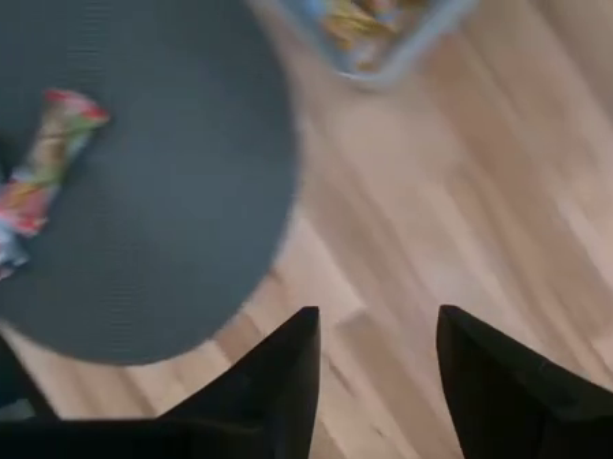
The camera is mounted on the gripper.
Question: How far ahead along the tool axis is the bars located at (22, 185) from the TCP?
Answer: 26.9 centimeters

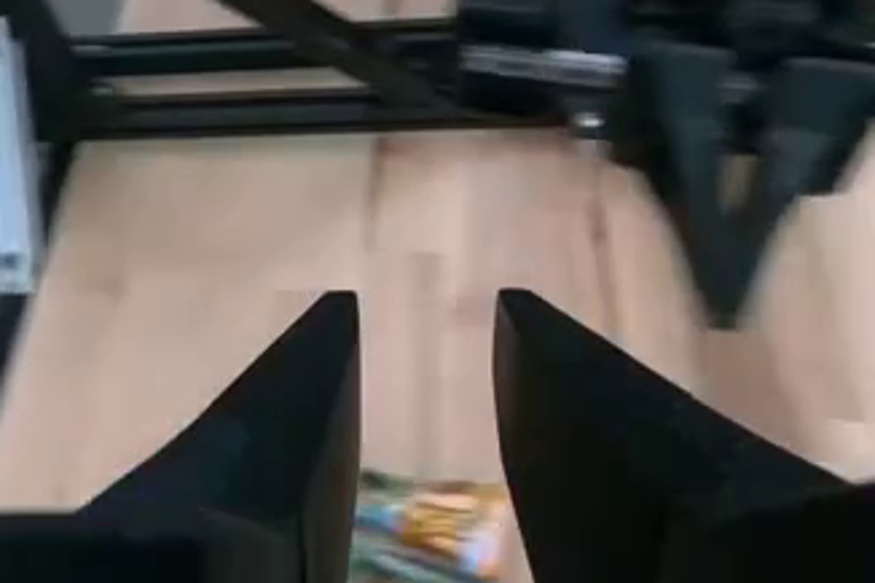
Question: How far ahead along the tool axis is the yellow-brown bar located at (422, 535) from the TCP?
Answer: 19.8 centimeters

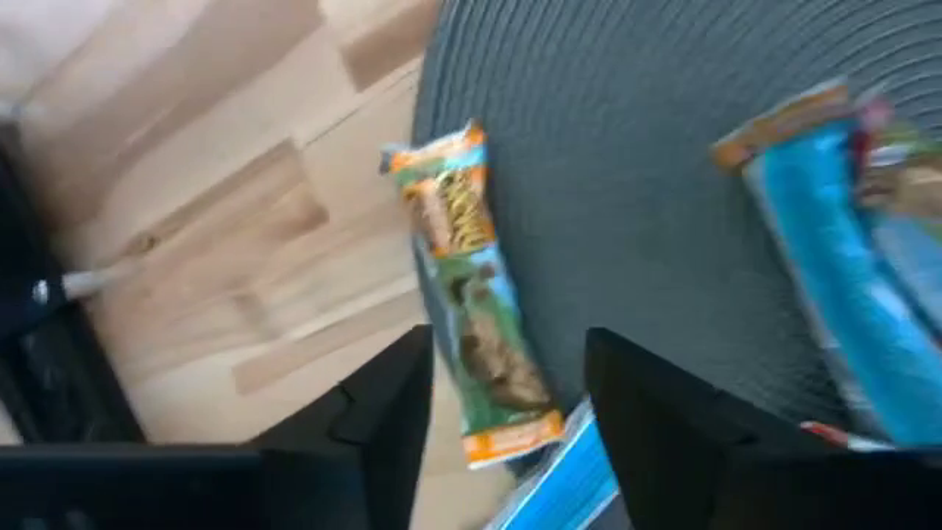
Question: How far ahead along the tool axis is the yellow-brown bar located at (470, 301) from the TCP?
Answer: 8.4 centimeters

